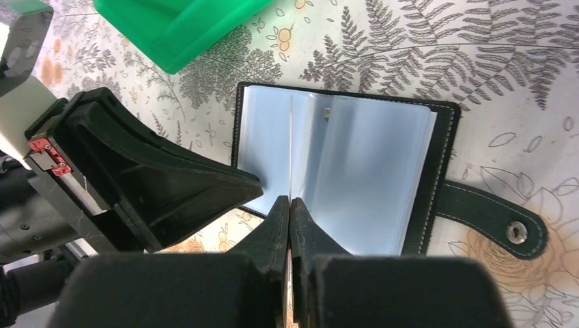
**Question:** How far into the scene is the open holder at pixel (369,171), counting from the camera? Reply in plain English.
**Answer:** Approximately 18.5 cm.

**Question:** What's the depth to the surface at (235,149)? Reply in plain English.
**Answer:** Estimated at 24.5 cm.

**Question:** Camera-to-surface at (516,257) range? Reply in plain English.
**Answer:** 13.8 cm or so.

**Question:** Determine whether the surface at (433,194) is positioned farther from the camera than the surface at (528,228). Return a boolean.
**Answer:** true

